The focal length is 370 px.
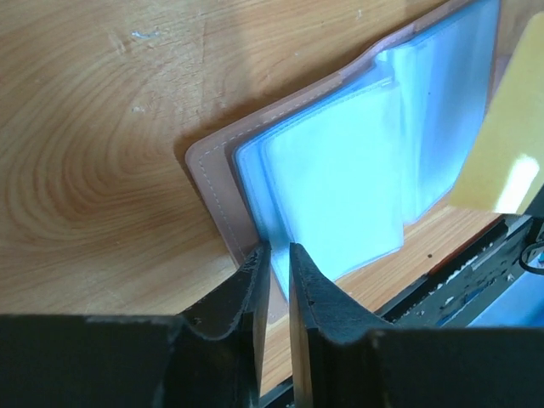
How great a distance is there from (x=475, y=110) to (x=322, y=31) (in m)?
0.103

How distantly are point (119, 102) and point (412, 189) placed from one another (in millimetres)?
141

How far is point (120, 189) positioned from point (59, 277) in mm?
32

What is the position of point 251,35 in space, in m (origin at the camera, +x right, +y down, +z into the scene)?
(-0.006, -0.050, 0.109)

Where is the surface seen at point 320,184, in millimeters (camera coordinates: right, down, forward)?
(18, -8, 140)

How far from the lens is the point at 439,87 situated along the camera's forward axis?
157 mm

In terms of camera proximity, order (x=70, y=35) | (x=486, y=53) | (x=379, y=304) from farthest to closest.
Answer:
(x=379, y=304), (x=486, y=53), (x=70, y=35)

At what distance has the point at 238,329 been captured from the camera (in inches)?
2.68

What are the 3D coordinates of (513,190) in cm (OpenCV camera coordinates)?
(9.9, -0.5, 14.7)

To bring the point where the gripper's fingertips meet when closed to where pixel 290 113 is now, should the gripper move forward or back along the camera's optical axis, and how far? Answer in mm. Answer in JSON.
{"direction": "back", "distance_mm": 25}

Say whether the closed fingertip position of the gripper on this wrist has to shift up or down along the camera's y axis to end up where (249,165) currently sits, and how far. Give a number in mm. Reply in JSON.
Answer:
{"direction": "up", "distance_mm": 31}

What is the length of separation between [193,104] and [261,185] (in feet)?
0.115

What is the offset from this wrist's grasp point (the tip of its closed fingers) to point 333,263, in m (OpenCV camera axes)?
(0.026, 0.009, 0.021)

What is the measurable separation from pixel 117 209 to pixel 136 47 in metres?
0.046

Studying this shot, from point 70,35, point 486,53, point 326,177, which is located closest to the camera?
point 70,35

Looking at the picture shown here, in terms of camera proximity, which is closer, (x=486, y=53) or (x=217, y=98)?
(x=217, y=98)

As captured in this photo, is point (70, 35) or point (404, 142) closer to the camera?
point (70, 35)

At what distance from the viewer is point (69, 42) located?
0.280 feet

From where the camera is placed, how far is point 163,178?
4.50 inches

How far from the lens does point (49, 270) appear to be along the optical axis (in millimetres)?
108

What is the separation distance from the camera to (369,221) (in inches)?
6.59

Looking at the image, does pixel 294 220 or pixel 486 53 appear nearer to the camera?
pixel 294 220

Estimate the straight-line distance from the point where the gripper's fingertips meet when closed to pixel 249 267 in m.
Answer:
0.037

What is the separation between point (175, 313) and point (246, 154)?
70mm

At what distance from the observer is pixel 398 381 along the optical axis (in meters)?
0.033

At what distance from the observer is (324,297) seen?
0.294ft

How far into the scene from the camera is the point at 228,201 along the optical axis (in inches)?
5.05
